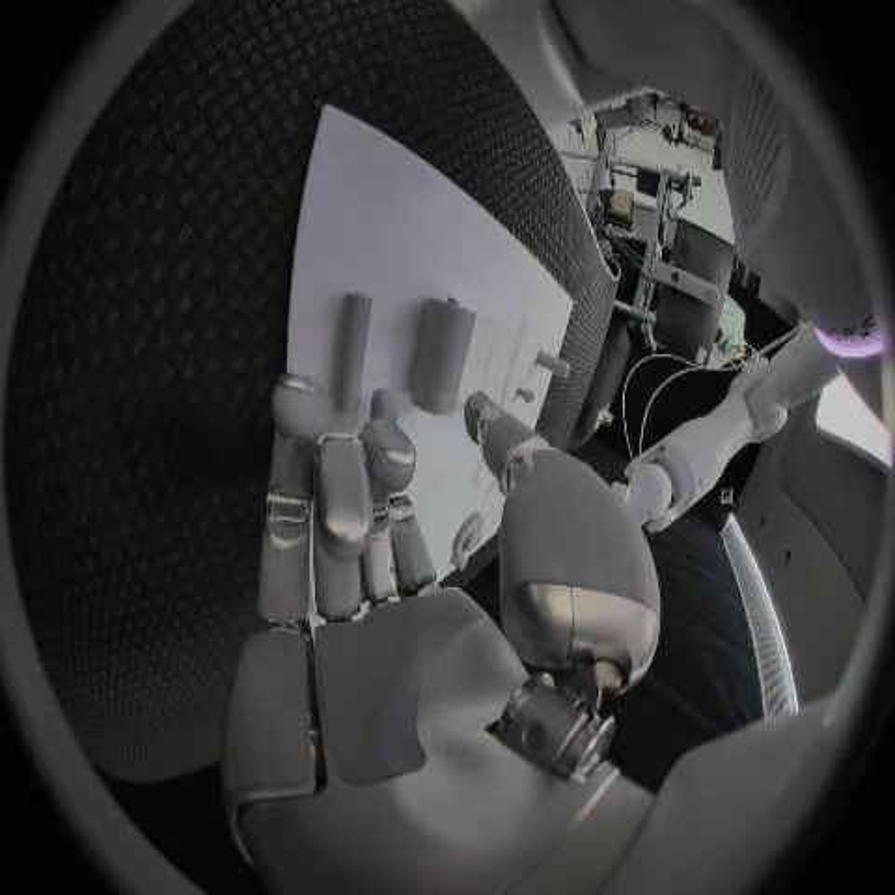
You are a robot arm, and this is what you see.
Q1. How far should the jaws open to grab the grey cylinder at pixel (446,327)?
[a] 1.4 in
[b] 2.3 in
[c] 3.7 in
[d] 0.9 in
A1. [a] 1.4 in

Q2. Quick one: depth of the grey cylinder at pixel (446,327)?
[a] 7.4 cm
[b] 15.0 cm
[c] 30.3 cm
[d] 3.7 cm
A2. [b] 15.0 cm

